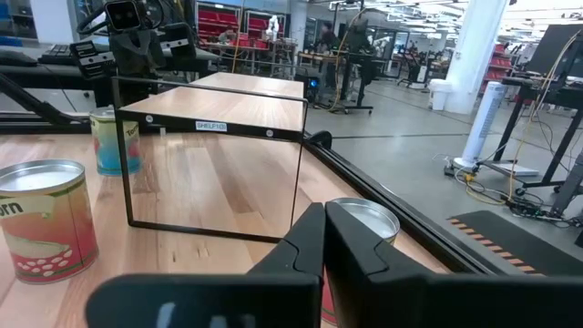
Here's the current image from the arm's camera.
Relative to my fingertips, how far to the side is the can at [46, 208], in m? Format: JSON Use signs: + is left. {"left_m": 0.229}
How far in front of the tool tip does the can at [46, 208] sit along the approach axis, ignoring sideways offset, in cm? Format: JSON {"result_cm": 13.1}
